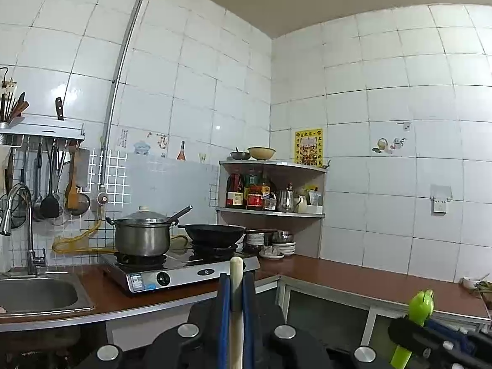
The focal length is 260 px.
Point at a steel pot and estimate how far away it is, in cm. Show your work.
Position in the image: (143, 232)
Endpoints: (148, 210), (149, 256)
Apparent size = √((149 − 148)² + (256 − 210)²) = 46 px
True size ≈ 18.9 cm
Distance from the camera = focal length × true size ÷ apparent size = 260 × 18.9 ÷ 46 = 106.8 cm
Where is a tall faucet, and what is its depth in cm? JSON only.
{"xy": [25, 192], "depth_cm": 79.6}
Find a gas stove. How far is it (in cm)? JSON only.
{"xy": [185, 265], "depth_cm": 103.8}
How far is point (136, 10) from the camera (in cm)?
111.5
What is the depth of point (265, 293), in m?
1.292
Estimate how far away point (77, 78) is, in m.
1.011
